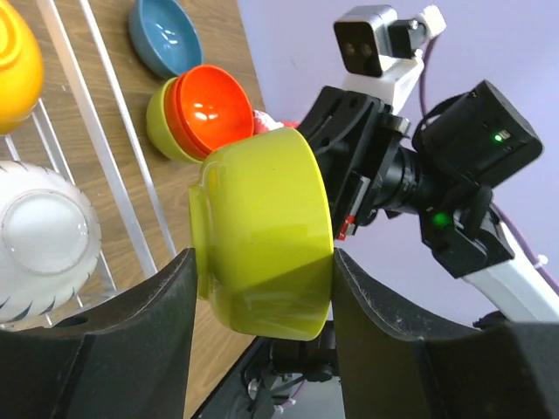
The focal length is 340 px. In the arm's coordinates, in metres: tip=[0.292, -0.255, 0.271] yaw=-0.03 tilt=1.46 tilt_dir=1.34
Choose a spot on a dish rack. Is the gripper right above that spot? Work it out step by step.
Dish rack: pixel (82, 301)
Going straight down, the gripper lands at: (267, 256)
Gap right in the picture: about 0.077 m, ignoring height (the point only appears left of the landing spot because of the viewpoint)
Gap up in the picture: about 0.021 m, ignoring height (the point only appears below the landing spot because of the viewpoint)
Picture right, in the arm's axes = (cos(yaw), sin(yaw)) = (cos(-0.03), sin(-0.03)) = (1.000, -0.030)
Picture up, in the arm's axes = (-sin(yaw), cos(yaw)) = (0.030, 1.000)
Move = gap right * picture right + gap up * picture up = 0.077 * (1.000, -0.030) + 0.021 * (0.030, 1.000) = (0.078, 0.019) m
Target = tip + move = (0.292, -0.255) + (0.078, 0.019) = (0.370, -0.236) m
Length of the move = sqrt(0.078^2 + 0.019^2) = 0.080 m
Lined up (within 0.02 m)? 0.080 >= 0.02, so no
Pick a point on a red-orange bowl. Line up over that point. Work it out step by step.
Red-orange bowl: pixel (214, 104)
Going straight down, the gripper lands at: (267, 256)
Gap right in the picture: about 0.127 m, ignoring height (the point only appears left of the landing spot because of the viewpoint)
Gap up in the picture: about 0.275 m
Picture right, in the arm's axes = (cos(yaw), sin(yaw)) = (cos(-0.03), sin(-0.03)) = (1.000, -0.030)
Picture up, in the arm's axes = (-sin(yaw), cos(yaw)) = (0.030, 1.000)
Move = gap right * picture right + gap up * picture up = 0.127 * (1.000, -0.030) + 0.275 * (0.030, 1.000) = (0.135, 0.271) m
Target = tip + move = (0.292, -0.255) + (0.135, 0.271) = (0.427, 0.016) m
Length of the move = sqrt(0.135^2 + 0.271^2) = 0.303 m
Lined up before moving (within 0.02 m)? 0.303 >= 0.02, so no
